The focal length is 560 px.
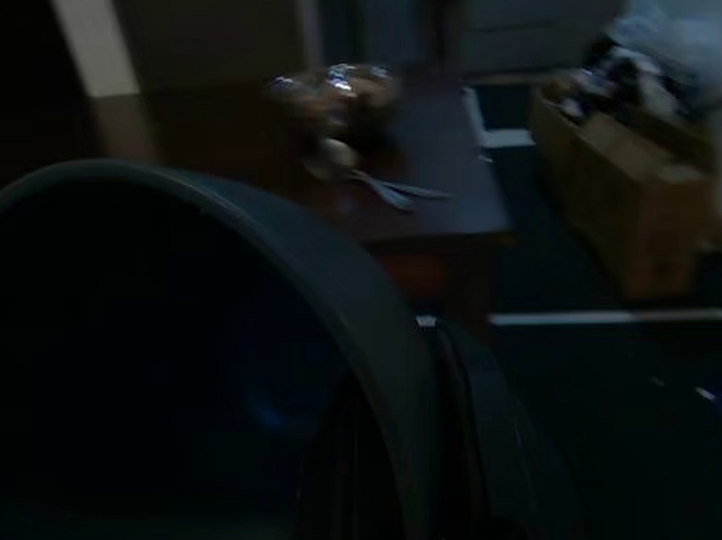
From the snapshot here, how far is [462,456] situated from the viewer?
7.1 centimetres

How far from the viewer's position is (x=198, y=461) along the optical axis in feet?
0.44

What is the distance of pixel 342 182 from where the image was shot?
57.1 centimetres

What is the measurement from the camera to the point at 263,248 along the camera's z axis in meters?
0.07

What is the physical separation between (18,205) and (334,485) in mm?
58

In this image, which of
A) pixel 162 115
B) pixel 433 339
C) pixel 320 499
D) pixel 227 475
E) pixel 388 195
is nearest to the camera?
pixel 320 499

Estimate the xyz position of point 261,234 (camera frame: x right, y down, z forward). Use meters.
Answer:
(-0.012, -0.004, 0.066)

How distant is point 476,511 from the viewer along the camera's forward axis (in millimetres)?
64

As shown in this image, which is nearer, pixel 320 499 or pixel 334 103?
pixel 320 499

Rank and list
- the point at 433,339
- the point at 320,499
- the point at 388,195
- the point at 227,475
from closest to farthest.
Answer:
1. the point at 320,499
2. the point at 433,339
3. the point at 227,475
4. the point at 388,195

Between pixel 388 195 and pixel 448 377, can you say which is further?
pixel 388 195

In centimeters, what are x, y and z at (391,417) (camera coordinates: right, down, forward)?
(0.4, 1.7, 6.6)

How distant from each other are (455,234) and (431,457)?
404mm

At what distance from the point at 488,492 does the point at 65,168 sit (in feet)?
0.22

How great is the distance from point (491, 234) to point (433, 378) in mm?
399

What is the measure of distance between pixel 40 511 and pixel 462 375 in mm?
88

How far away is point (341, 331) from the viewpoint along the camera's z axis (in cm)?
6.5

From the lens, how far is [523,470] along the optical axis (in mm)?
68

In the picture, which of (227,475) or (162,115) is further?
(162,115)

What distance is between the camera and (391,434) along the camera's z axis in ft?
0.22

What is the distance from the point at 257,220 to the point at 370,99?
600mm

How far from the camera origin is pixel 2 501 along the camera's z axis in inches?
4.07

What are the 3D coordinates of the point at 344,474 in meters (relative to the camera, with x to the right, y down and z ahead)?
(-0.002, 0.024, 0.066)
